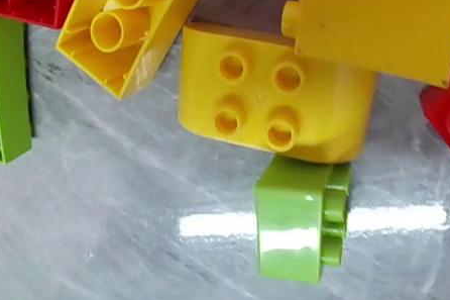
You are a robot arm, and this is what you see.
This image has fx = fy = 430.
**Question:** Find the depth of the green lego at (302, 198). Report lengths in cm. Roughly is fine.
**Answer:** 11 cm

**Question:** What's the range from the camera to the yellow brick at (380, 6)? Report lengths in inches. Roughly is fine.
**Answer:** 3 in

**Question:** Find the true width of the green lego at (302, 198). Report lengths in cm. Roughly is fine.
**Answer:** 3 cm

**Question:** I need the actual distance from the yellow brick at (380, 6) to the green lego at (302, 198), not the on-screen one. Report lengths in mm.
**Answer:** 54 mm

